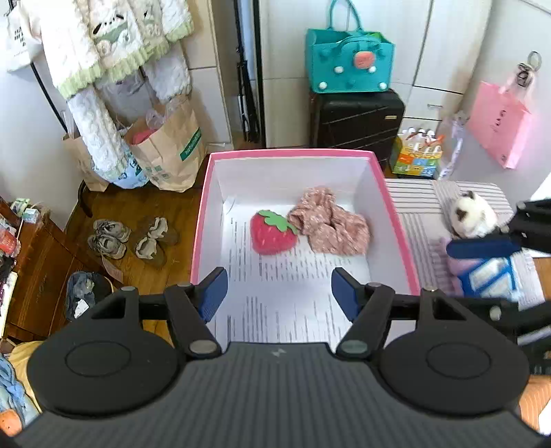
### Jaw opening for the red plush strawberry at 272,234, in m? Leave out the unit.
0.060

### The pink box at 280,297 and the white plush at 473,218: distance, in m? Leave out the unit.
0.315

